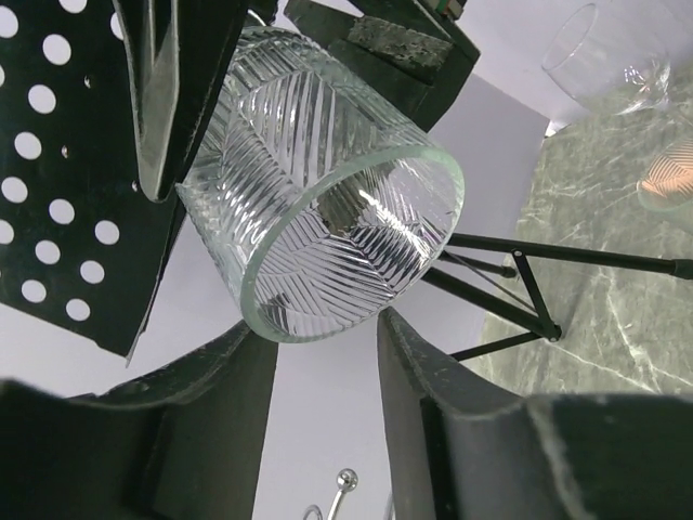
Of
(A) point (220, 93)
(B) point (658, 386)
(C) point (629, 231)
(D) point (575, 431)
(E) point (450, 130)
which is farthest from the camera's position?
(E) point (450, 130)

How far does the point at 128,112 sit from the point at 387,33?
0.284 meters

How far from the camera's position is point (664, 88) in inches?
15.20

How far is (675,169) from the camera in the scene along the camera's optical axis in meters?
0.437

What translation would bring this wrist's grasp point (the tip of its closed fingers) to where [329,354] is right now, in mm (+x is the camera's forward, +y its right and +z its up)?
(462, -16, -115)

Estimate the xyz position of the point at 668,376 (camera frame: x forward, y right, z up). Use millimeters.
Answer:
(368, 284, -100)

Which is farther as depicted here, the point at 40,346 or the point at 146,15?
the point at 40,346

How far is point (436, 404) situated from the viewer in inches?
2.47

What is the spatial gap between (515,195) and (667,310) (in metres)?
0.362

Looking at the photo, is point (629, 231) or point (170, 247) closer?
point (170, 247)

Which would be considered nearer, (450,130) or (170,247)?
(170,247)

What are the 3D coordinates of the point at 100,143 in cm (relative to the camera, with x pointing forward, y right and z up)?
(36.6, -21.3, 10.4)

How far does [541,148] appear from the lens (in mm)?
733

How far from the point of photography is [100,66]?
13.76 inches

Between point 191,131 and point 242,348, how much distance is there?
0.178ft

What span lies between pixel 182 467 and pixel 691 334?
0.447 meters

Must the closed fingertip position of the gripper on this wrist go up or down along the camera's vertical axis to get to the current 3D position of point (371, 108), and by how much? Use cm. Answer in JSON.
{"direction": "up", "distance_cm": 5.5}

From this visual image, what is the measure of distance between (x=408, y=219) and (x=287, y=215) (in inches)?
2.02

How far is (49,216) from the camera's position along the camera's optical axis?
384 mm

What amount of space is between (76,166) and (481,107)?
61.0 cm

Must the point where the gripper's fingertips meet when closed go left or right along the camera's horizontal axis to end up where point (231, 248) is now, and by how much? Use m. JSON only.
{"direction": "left", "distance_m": 0.021}

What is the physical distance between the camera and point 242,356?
0.316 feet

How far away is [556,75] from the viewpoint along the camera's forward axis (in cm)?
40.3

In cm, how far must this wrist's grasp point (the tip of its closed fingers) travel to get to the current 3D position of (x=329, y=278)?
1.8

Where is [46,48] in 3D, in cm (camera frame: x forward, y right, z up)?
(34.5, -24.6, 17.7)

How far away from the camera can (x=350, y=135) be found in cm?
9.5

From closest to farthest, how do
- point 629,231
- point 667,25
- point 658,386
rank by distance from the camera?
point 658,386
point 629,231
point 667,25
